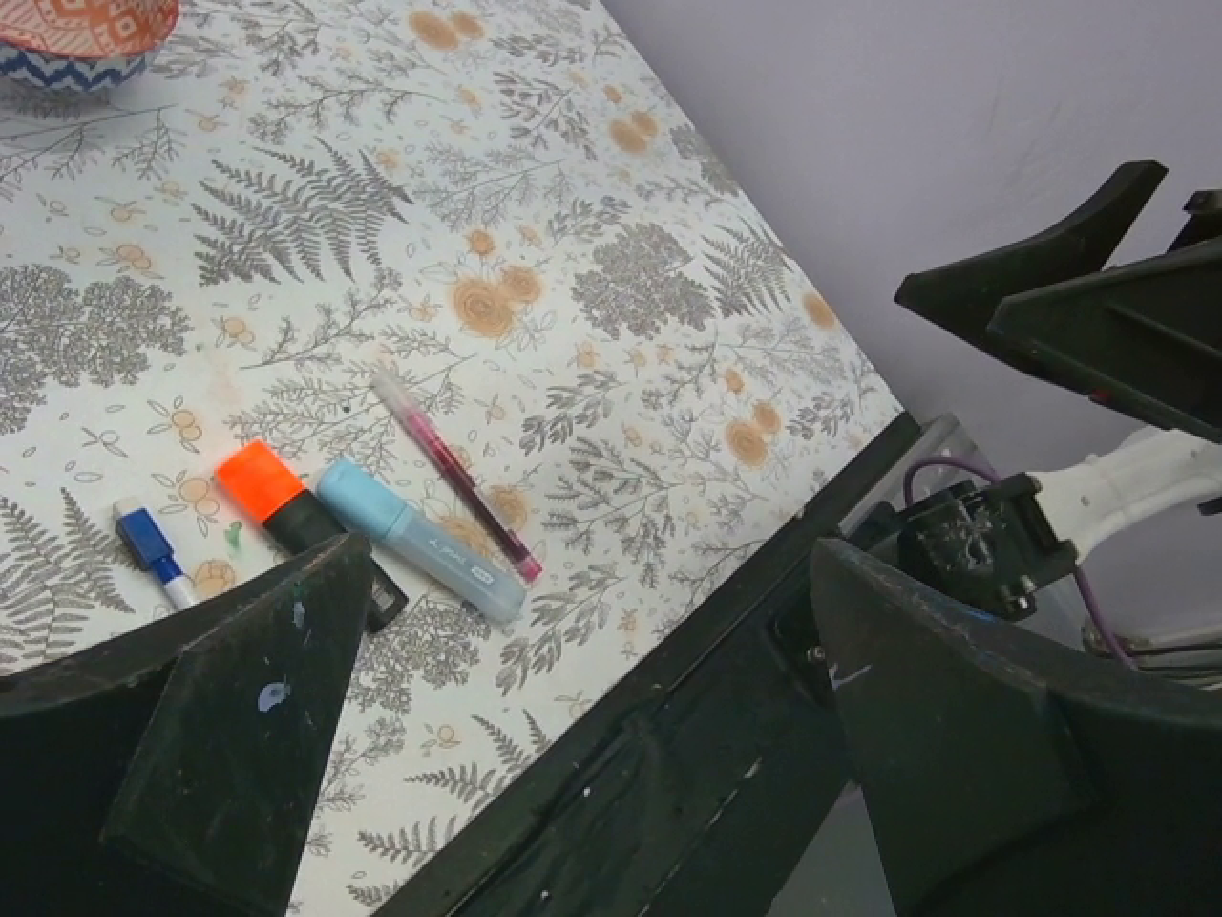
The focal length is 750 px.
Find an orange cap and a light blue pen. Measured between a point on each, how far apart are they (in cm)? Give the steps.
Orange cap: at (256, 478), depth ≈ 34.1 cm
Light blue pen: at (358, 497), depth ≈ 36.0 cm
Gap across the image ≈ 4.2 cm
Depth gap = 36.0 - 34.1 = 1.9 cm
Straight-line distance = sqrt(gap across the image^2 + depth gap^2) = sqrt(4.2^2 + 1.9^2) = 4.6 cm
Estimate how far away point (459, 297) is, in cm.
47.6
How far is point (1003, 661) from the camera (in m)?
0.084
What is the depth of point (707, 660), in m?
0.458
